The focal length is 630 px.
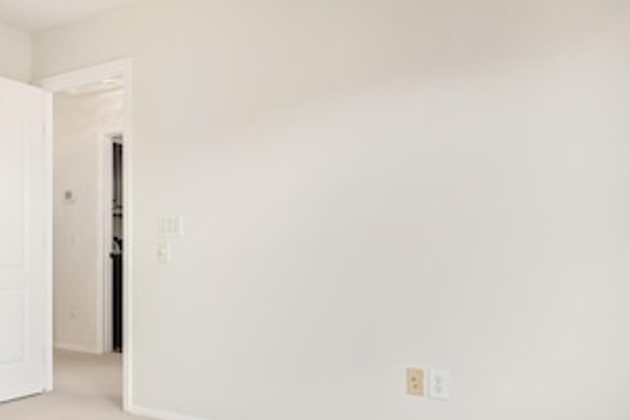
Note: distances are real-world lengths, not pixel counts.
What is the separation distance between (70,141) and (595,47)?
5.05 m

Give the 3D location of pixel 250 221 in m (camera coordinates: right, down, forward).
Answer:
(-0.36, 0.07, 3.41)

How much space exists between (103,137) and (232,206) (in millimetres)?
3132

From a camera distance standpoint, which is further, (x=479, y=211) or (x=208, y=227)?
(x=208, y=227)

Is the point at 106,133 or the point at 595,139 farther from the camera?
the point at 106,133

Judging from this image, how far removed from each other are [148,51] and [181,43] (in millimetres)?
266

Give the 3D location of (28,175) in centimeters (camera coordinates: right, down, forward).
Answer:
(-199, -24, 415)

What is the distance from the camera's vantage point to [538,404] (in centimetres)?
270

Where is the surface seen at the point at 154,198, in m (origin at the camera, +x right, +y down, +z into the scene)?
(-0.99, -0.07, 3.74)

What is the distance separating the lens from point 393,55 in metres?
3.08

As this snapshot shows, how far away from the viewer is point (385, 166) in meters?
3.06

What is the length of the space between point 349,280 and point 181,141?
1.32 metres

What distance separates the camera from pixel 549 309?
271cm

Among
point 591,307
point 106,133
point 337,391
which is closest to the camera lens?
point 591,307

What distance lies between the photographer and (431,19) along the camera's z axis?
300 cm

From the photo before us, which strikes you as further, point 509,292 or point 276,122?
point 276,122

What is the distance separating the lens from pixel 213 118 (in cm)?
356

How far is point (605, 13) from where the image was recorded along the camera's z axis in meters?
2.68

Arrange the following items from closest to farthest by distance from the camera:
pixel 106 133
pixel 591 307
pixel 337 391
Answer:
pixel 591 307 < pixel 337 391 < pixel 106 133

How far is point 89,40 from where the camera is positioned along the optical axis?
13.4 feet

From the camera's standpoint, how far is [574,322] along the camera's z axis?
105 inches

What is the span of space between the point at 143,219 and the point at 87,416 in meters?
1.24

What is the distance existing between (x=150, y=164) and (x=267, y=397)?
5.08 feet
